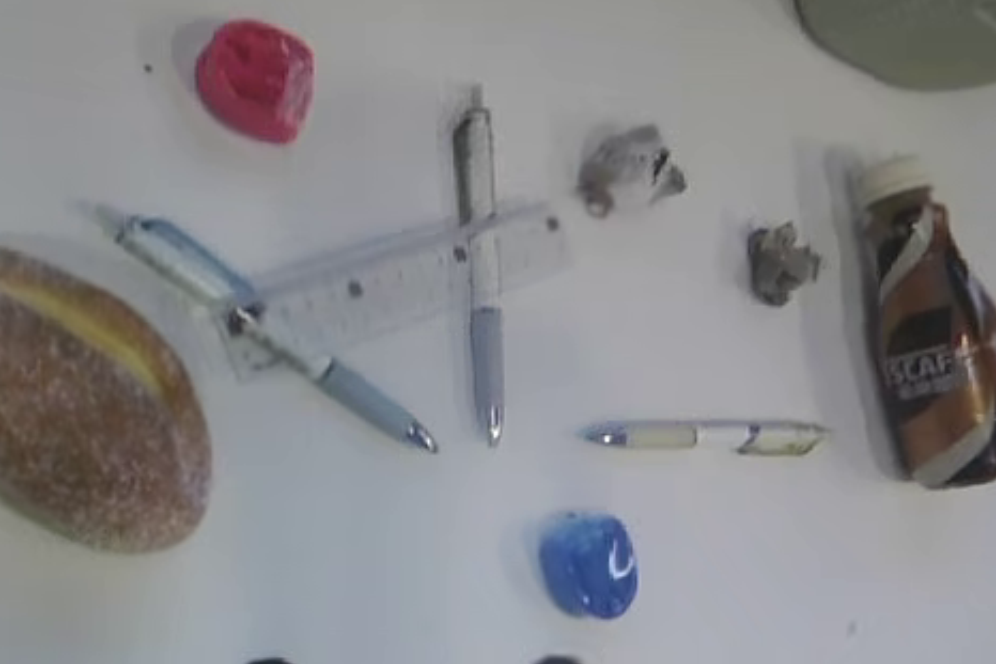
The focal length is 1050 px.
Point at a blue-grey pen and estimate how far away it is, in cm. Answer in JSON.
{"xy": [154, 242], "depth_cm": 35.3}
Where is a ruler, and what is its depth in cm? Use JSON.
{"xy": [364, 291], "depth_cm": 38.5}
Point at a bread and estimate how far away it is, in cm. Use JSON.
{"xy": [22, 366], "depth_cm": 27.3}
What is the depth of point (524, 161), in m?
0.442
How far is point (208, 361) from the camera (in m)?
0.362
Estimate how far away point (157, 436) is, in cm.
29.3
